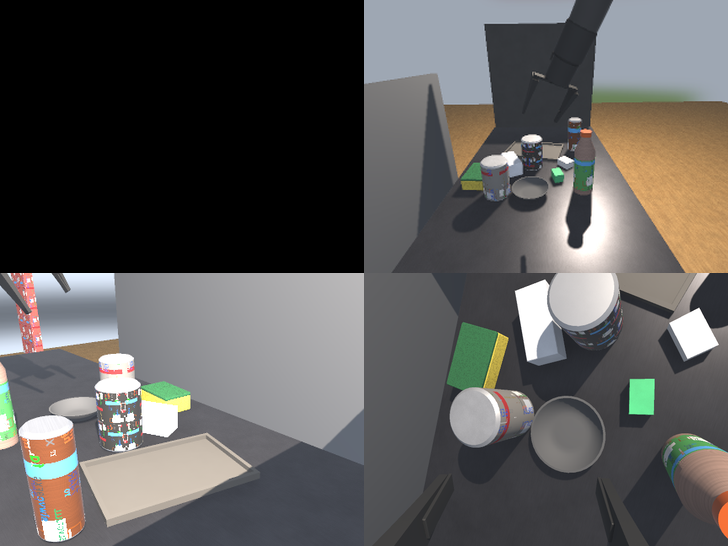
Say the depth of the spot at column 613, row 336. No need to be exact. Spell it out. Thirty-one centimetres
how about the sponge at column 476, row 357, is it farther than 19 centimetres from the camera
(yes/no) Yes
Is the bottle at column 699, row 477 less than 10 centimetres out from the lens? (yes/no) No
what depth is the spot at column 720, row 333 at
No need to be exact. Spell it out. Thirty centimetres
